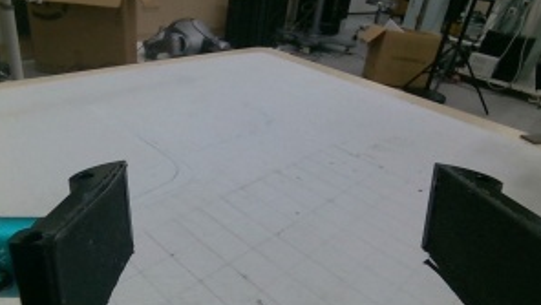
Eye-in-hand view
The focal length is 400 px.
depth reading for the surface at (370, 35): 2.78 meters.
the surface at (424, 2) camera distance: 3.55 meters.
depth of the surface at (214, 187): 0.27 meters.
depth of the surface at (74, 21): 2.06 meters.
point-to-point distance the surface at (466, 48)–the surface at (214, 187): 3.27 meters.
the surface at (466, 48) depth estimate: 3.08 meters.
